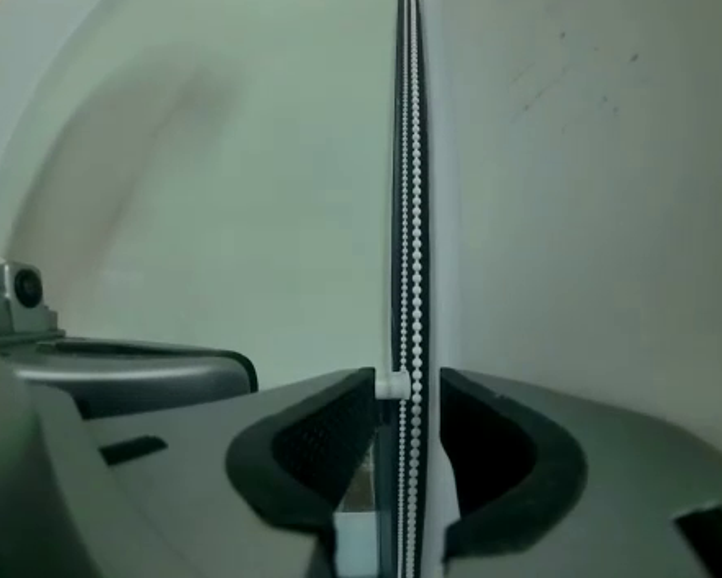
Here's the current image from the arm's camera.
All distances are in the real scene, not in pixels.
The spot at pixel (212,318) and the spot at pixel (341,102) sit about 21.7 centimetres from each other.
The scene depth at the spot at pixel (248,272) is 18.9 centimetres.
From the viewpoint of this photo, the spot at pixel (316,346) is 18.8 centimetres away.
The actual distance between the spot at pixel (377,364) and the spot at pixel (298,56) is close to 30.7 centimetres.
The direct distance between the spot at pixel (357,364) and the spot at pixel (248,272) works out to 10.8 centimetres.
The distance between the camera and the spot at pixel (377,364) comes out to 18.5 centimetres.
